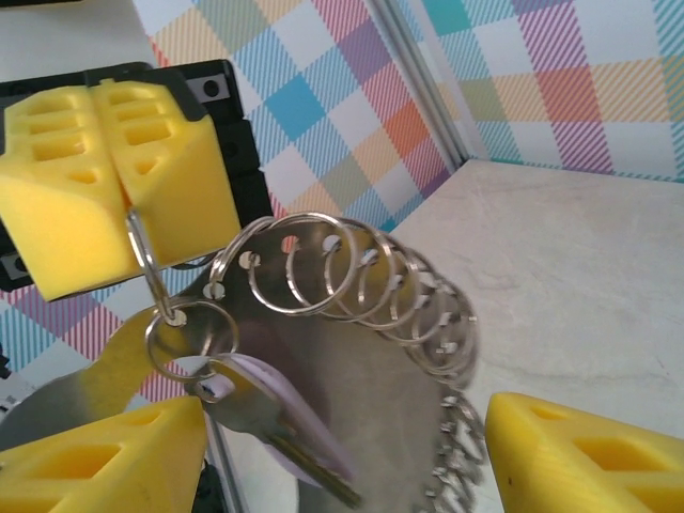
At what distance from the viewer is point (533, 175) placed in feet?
2.39

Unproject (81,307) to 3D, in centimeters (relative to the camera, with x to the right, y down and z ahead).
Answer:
(-42.8, 8.3, 69.9)

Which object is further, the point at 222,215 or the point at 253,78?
the point at 253,78

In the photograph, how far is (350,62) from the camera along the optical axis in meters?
0.78

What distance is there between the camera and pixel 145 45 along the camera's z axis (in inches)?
5.99

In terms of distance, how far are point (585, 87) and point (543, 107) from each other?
0.09 m

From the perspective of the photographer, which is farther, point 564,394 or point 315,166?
point 315,166

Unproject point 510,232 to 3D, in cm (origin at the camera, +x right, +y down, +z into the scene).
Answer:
(27.2, -4.0, 65.8)

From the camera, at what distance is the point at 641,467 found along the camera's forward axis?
0.07m

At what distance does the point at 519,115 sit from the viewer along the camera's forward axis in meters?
0.72

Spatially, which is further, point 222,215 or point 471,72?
point 471,72

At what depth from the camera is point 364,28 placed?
777mm

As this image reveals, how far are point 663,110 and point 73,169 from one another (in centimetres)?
66.0

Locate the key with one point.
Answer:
(276, 415)

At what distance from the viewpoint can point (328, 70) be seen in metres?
0.77

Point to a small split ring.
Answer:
(184, 333)

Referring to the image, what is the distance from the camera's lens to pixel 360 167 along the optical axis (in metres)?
0.85

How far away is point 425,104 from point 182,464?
0.89 m

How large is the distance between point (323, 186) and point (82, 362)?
1.757 ft
